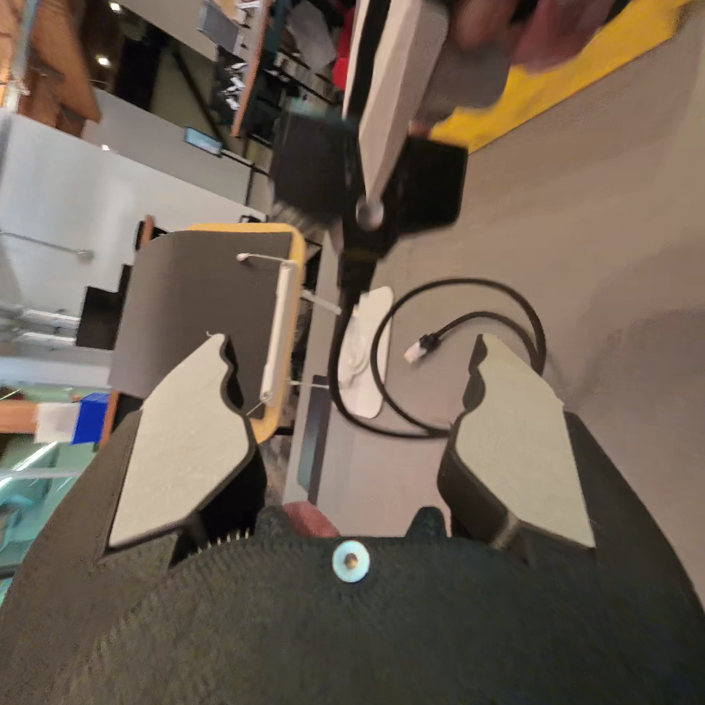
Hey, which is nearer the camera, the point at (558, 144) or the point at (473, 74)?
the point at (473, 74)

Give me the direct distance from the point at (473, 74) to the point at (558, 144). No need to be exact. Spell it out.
twenty-six centimetres

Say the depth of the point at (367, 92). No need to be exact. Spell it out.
fourteen centimetres

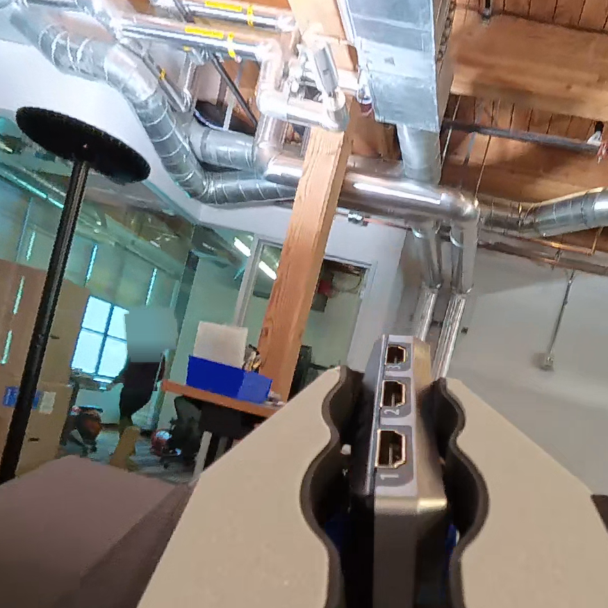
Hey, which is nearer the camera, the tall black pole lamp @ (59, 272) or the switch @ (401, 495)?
the switch

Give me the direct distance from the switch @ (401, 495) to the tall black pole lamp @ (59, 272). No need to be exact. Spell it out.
two hundred twenty-three centimetres

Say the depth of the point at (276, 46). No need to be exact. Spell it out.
three hundred thirteen centimetres

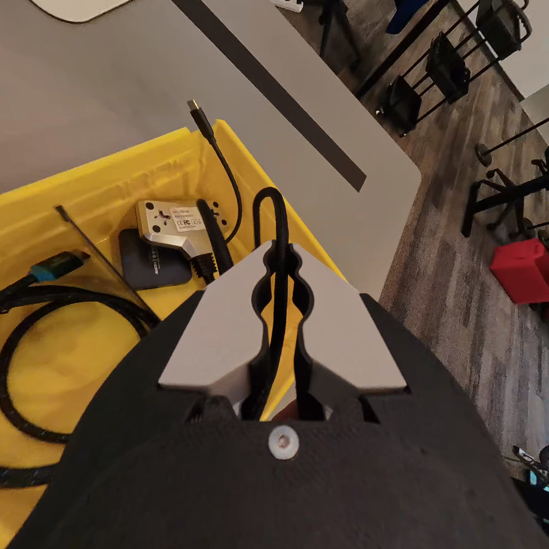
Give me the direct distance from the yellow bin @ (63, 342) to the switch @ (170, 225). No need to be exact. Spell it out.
thirteen centimetres

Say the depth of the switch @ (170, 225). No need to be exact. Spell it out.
twenty-four centimetres

